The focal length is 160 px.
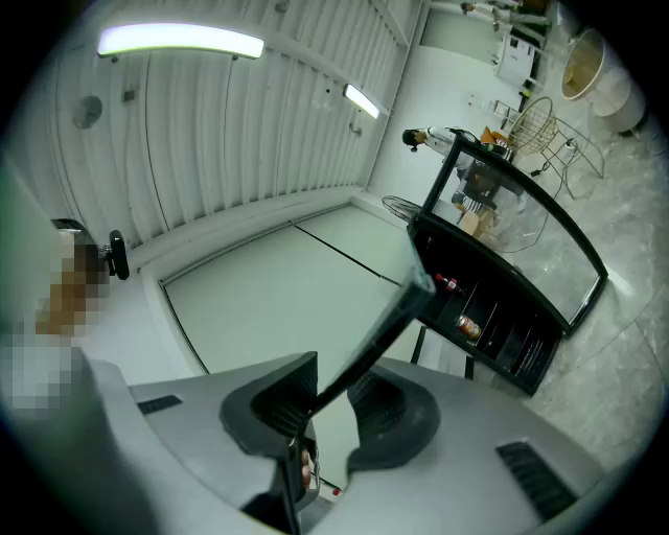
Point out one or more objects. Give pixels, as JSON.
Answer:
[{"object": "shelf", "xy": [392, 315]}]

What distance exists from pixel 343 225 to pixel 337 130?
157.4 cm

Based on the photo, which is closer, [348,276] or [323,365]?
[323,365]

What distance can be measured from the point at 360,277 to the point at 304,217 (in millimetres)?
1244

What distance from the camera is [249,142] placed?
123.8cm

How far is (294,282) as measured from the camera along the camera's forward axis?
134.2 centimetres

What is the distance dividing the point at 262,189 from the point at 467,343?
228.9 centimetres

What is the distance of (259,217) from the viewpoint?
162.7 centimetres

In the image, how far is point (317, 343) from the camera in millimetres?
1012

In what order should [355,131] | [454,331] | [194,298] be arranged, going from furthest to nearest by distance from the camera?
[355,131], [194,298], [454,331]

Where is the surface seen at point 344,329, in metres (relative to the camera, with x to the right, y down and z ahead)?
(0.068, 0.436, 1.131)

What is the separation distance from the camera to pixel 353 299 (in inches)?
53.52

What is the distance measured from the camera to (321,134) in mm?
1868

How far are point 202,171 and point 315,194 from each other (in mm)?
1633

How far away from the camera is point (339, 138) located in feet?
7.141

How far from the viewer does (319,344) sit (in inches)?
39.74

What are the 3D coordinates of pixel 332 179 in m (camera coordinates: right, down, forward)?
(-0.043, -1.709, 2.714)

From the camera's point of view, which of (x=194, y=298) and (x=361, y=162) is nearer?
(x=194, y=298)
